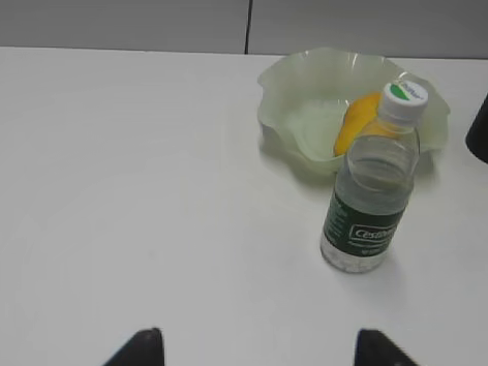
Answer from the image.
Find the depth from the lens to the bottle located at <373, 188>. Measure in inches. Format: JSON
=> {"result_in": 15.1}
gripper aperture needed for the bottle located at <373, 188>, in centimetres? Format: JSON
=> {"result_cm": 5.5}
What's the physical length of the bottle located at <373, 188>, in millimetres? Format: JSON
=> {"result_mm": 169}
